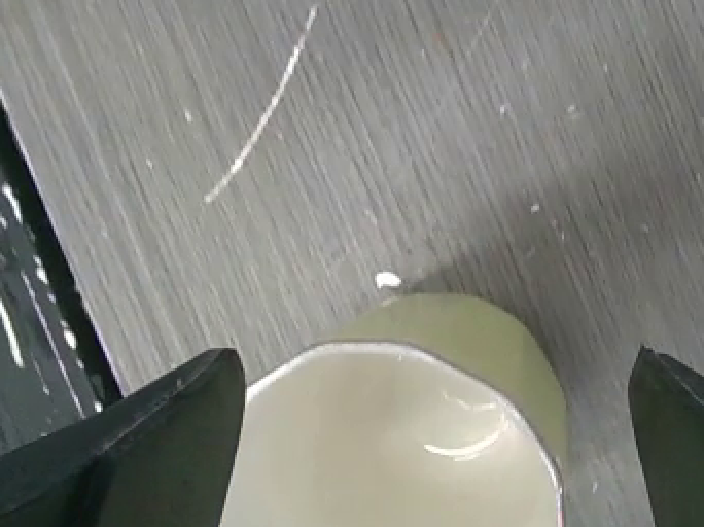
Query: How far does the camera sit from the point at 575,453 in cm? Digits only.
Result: 27.5
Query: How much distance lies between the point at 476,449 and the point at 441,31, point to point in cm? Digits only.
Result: 14.2
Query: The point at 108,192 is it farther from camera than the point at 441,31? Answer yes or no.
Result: yes
